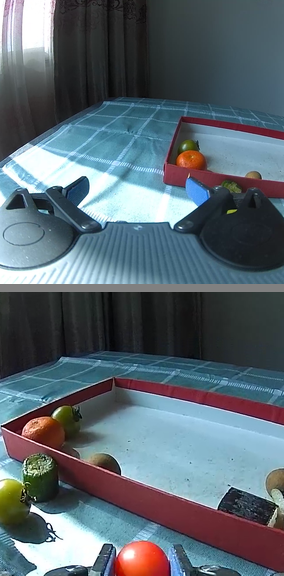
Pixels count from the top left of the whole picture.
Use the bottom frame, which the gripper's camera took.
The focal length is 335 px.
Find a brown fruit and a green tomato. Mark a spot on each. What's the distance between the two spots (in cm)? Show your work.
Brown fruit: at (103, 462), depth ≈ 26.2 cm
Green tomato: at (7, 500), depth ≈ 22.7 cm
Offset in the image plane ≈ 7.2 cm
Depth offset = 26.2 − 22.7 = 3.5 cm
Straight-line distance = √(offset in the image plane² + depth offset²) = √(7.2² + 3.5²) = 8.0 cm
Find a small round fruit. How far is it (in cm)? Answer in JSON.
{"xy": [281, 480], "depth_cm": 23.9}
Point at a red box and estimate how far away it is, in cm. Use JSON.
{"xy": [168, 519], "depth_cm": 22.4}
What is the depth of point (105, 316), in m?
1.047
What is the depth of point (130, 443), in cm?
34.0
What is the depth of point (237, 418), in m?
0.359
